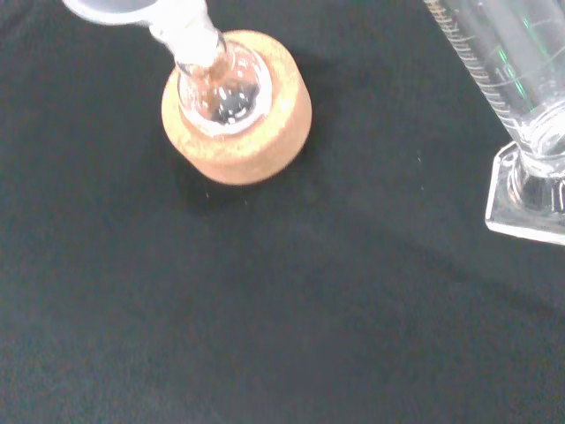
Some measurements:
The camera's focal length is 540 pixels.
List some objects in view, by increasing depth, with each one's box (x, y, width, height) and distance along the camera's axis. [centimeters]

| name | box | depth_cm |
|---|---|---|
| white plastic funnel | [63, 0, 155, 65] | 22.7 |
| round bottom glass flask | [177, 33, 95, 104] | 27.2 |
| cork ring stand | [162, 31, 151, 154] | 27.4 |

